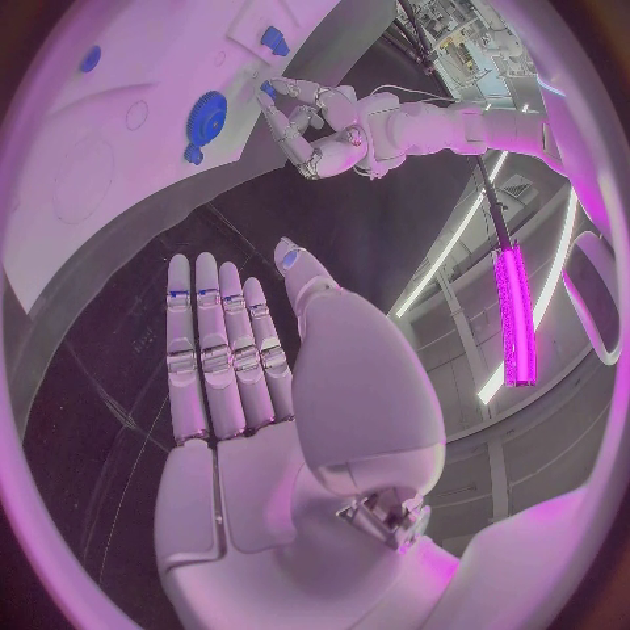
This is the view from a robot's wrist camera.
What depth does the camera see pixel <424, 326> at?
About 2515 millimetres.

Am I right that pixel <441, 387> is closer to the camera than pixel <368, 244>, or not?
No.

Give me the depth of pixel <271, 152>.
About 450 millimetres.

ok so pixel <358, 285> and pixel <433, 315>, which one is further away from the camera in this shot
Pixel <433, 315>.

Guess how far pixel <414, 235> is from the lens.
About 876 millimetres.

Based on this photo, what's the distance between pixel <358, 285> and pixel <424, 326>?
About 2151 millimetres.

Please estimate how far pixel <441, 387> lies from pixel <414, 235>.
About 1932 millimetres.

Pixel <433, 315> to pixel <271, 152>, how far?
About 2956 millimetres.

